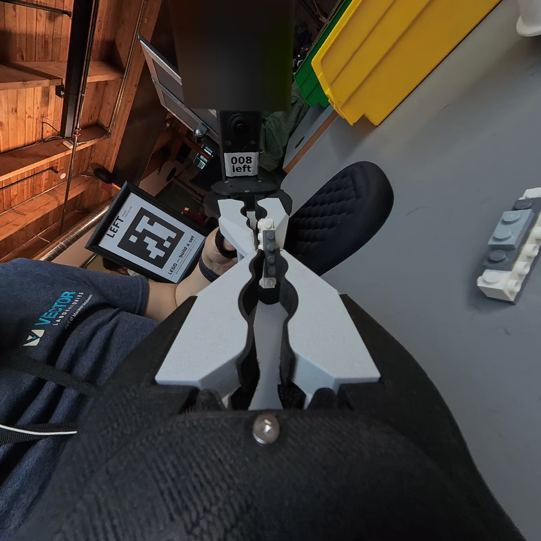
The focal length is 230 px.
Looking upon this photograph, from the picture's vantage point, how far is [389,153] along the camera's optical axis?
227 millimetres

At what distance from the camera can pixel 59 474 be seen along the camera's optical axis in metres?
0.05

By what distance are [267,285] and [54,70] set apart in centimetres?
483.7

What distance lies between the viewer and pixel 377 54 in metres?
0.23

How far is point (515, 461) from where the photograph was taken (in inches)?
2.78

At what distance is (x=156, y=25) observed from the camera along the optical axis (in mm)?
3661

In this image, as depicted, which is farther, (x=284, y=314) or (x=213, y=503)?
(x=284, y=314)

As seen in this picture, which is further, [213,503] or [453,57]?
[453,57]

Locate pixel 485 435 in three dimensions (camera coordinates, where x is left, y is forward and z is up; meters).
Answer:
(-0.074, 0.079, -0.057)

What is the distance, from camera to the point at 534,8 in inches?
5.01

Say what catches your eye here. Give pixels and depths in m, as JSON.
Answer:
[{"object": "assembly", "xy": [269, 252], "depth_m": 0.144}]

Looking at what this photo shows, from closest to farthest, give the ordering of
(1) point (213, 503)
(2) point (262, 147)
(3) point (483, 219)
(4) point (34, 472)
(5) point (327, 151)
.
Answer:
(1) point (213, 503) → (3) point (483, 219) → (4) point (34, 472) → (5) point (327, 151) → (2) point (262, 147)

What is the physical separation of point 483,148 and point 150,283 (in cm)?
48.3

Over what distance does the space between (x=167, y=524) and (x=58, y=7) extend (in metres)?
4.93

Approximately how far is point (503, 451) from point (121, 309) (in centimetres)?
44.0

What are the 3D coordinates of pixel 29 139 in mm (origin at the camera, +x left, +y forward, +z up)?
(3694, 3474, 2003)

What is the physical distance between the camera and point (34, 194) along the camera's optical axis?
4.27 metres

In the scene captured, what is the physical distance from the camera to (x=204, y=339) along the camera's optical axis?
0.08m
